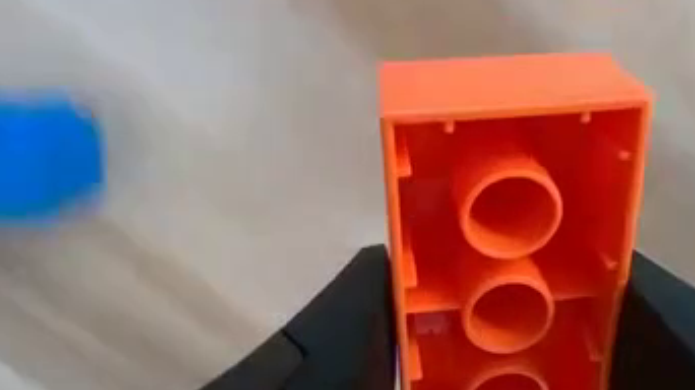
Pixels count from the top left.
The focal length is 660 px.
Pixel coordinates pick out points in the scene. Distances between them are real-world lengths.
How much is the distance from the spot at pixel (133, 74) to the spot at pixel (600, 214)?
About 5.3 inches apart.

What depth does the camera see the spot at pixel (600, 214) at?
Somewhere near 3.4 inches.

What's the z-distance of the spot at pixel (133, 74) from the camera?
7.1 inches or so.

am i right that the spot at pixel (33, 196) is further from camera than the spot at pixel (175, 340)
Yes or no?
No.

